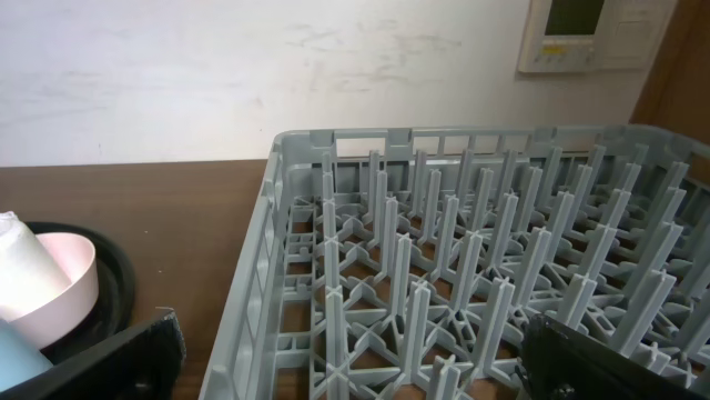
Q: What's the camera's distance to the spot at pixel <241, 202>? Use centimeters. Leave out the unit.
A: 49.1
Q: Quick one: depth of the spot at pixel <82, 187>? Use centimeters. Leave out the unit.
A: 52.6
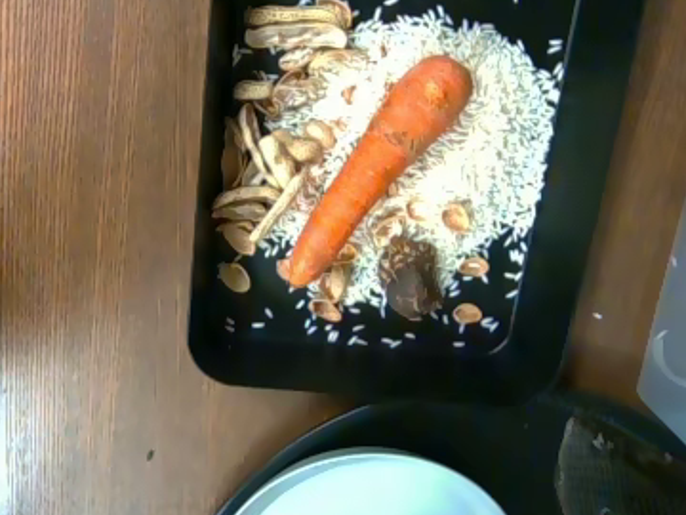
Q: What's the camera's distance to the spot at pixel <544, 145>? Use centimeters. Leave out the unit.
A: 33.6
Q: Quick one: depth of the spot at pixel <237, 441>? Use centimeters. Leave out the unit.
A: 36.3
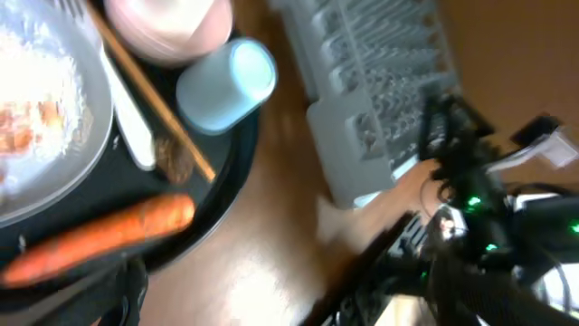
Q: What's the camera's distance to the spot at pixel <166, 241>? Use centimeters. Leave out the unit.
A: 26.4
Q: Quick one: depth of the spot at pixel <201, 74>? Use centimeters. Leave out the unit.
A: 28.1
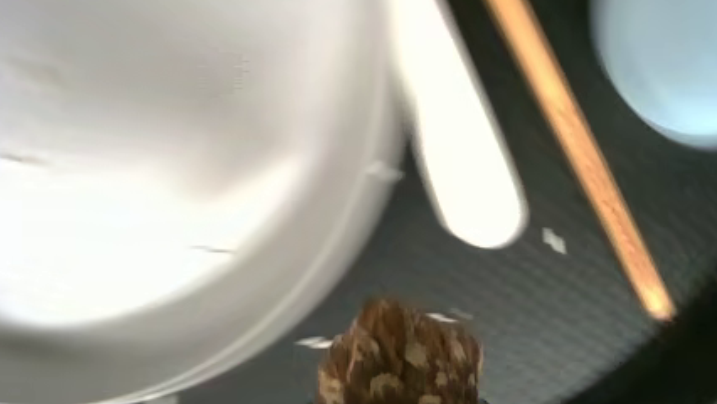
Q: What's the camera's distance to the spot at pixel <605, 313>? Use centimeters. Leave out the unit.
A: 16.8
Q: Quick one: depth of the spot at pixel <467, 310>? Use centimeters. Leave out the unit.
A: 16.8
